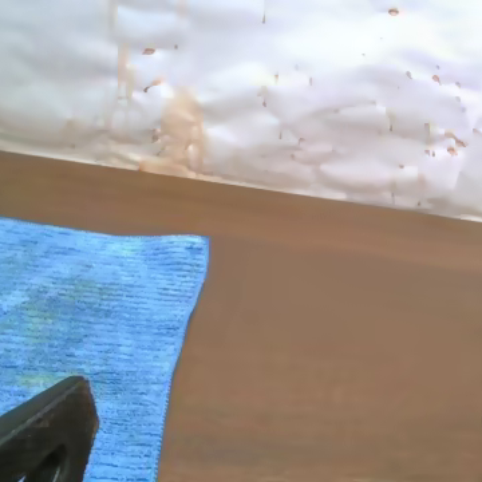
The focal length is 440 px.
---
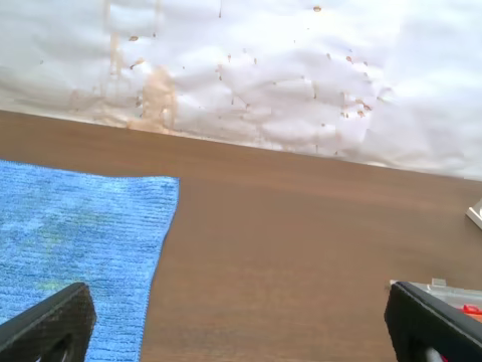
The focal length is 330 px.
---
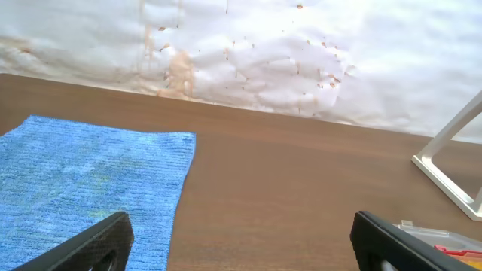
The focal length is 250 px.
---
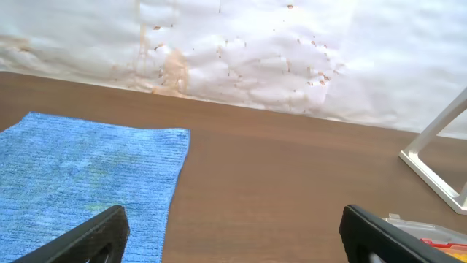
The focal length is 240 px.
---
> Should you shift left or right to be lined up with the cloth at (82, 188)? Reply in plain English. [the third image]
From what I can see, left.
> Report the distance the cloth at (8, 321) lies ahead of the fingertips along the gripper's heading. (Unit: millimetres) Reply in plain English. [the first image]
Estimated 182 millimetres.
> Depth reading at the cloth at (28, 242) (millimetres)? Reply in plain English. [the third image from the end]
Close to 328 millimetres.
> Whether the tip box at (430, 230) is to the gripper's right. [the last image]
yes
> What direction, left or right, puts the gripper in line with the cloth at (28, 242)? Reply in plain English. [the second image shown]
My answer: left.
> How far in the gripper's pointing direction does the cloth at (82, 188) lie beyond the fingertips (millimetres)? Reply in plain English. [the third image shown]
Roughly 170 millimetres.
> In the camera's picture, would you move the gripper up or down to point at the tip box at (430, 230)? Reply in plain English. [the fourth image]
The answer is down.
